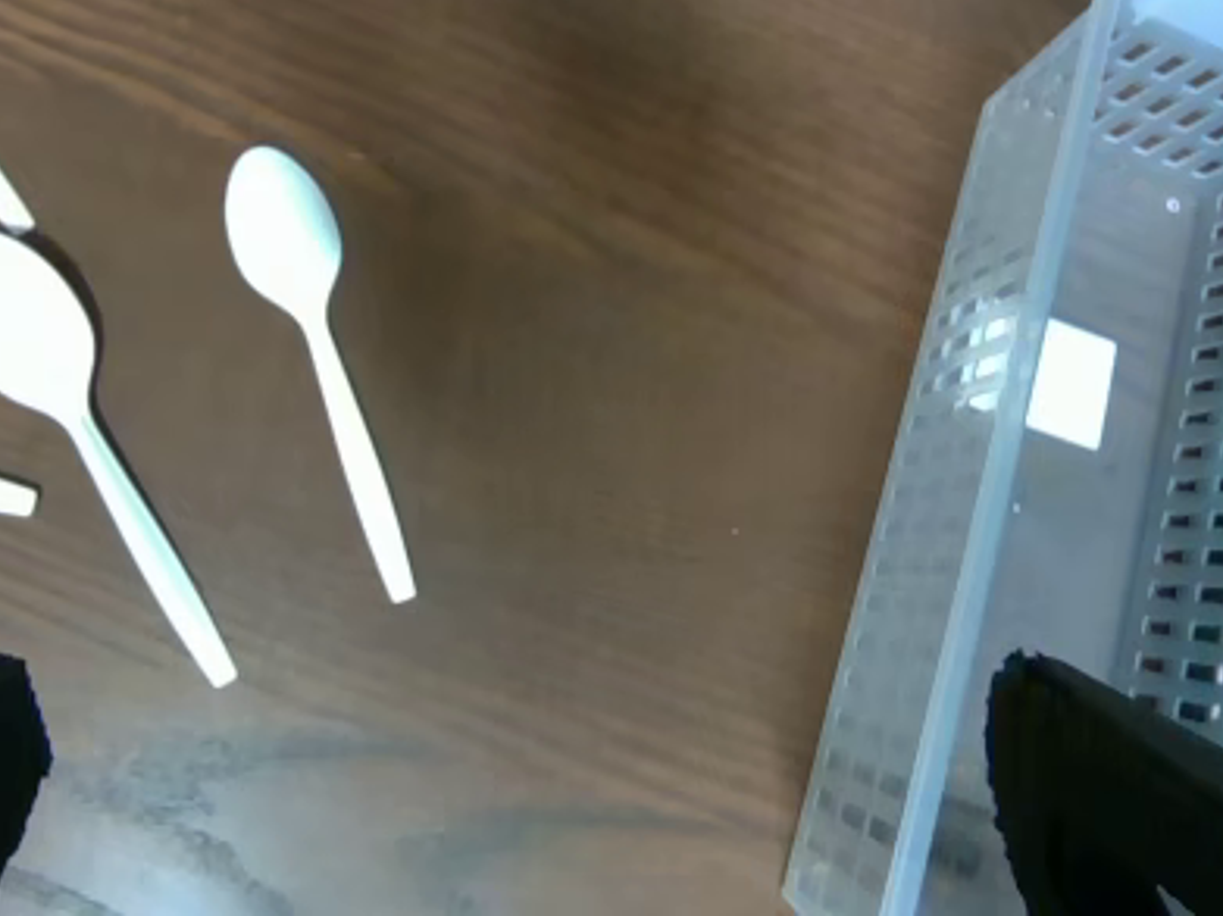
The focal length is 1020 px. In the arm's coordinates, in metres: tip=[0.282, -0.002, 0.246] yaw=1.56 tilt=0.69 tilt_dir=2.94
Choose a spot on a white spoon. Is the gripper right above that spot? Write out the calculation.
White spoon: at (283, 229)
Spot straight below the gripper: (377, 613)
Offset right in the image: about -0.038 m
Offset up in the image: about 0.132 m
Image right, in the arm's axes = (cos(yaw), sin(yaw)) = (cos(1.56), sin(1.56)) = (0.011, 1.000)
Image up, in the arm's axes = (-sin(yaw), cos(yaw)) = (-1.000, 0.011)
Move = offset right * image right + offset up * image up = -0.038 * (0.011, 1.000) + 0.132 * (-1.000, 0.011) = (-0.132, -0.037) m
Goal = tip + move = (0.282, -0.002) + (-0.132, -0.037) = (0.150, -0.039) m
Distance to move = sqrt((-0.132)^2 + (-0.037)^2) = 0.137 m
Lined up (within 0.02 m)? 0.137 >= 0.02, so no
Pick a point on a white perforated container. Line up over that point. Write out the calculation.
White perforated container: at (1143, 508)
Spot straight below the gripper: (377, 613)
Offset right in the image: about 0.292 m
Offset up in the image: about 0.041 m
Image right, in the arm's axes = (cos(yaw), sin(yaw)) = (cos(1.56), sin(1.56)) = (0.011, 1.000)
Image up, in the arm's axes = (-sin(yaw), cos(yaw)) = (-1.000, 0.011)
Move = offset right * image right + offset up * image up = 0.292 * (0.011, 1.000) + 0.041 * (-1.000, 0.011) = (-0.038, 0.292) m
Goal = tip + move = (0.282, -0.002) + (-0.038, 0.292) = (0.244, 0.290) m
Distance to move = sqrt((-0.038)^2 + 0.292^2) = 0.294 m
Already lined up (within 0.02 m)? 0.294 >= 0.02, so no
